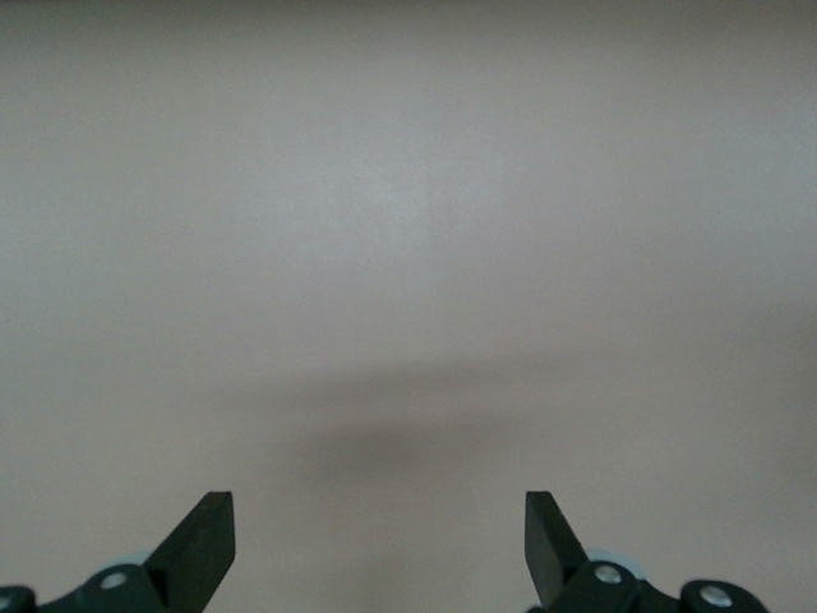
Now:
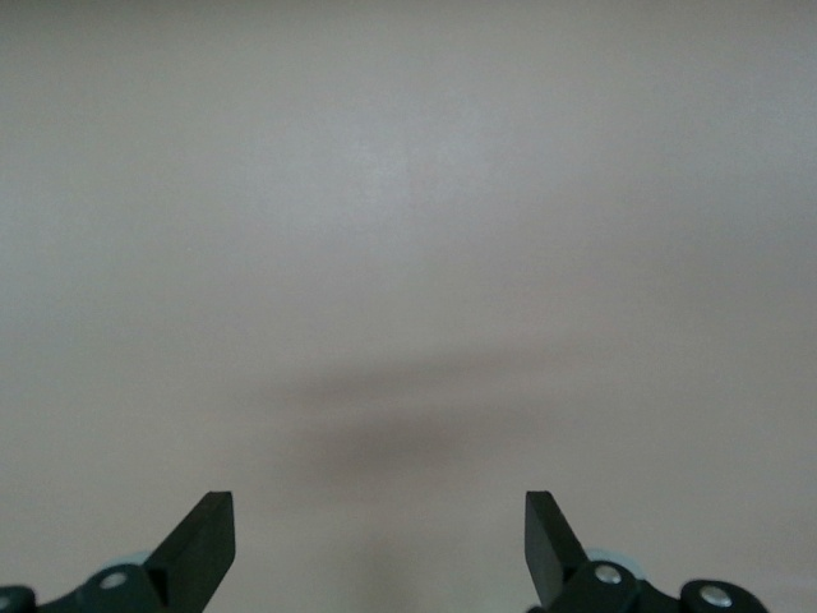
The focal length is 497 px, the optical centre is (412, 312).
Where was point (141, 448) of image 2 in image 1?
[136, 450]
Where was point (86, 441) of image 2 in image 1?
[80, 441]
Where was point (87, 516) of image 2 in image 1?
[78, 517]
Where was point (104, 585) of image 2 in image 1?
on the gripper
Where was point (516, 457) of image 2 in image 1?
[514, 472]
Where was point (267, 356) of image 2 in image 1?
[270, 363]
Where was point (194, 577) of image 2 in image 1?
on the gripper
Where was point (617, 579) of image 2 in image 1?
on the gripper
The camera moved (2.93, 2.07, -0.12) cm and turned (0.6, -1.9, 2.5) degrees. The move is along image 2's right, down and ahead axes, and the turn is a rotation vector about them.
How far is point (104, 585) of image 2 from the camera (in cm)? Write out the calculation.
Same point in image 1: it moves with the camera, so can't triangulate
Estimated depth ≈ 10.2 cm
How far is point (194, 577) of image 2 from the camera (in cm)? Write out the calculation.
Same point in image 1: it moves with the camera, so can't triangulate
Estimated depth ≈ 12.4 cm
